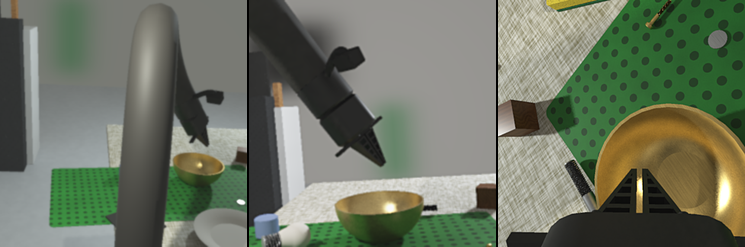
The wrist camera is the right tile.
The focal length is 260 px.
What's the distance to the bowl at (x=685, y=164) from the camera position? That's 27.2 centimetres.
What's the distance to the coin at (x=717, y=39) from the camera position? That's 26.2 centimetres.
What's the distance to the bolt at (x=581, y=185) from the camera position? That's 32.2 centimetres.
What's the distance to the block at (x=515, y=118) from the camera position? That's 35.7 centimetres.
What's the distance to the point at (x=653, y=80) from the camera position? That's 29.8 centimetres.
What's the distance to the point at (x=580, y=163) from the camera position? That's 34.7 centimetres.
